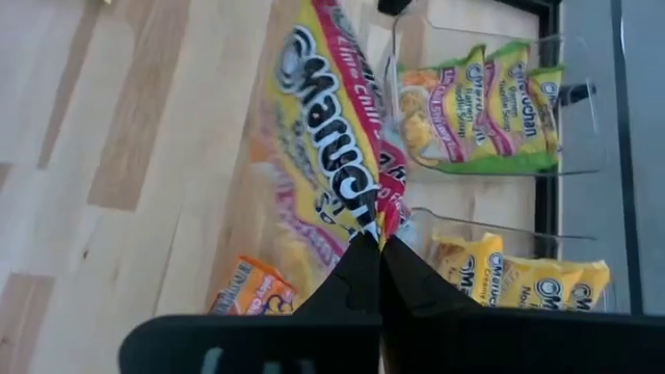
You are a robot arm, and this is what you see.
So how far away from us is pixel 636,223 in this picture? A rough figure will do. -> The depth is 1552 millimetres.
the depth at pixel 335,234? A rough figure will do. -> Pixel 335,234 sits about 116 millimetres away.
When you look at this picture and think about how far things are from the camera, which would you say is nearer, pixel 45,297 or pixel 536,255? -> Should be pixel 45,297.
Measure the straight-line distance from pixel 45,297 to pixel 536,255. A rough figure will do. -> ~563 millimetres
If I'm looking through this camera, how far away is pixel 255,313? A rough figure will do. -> Estimated at 334 millimetres.
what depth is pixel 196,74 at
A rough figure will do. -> Around 383 millimetres.
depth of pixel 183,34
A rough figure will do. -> Looks like 387 millimetres.
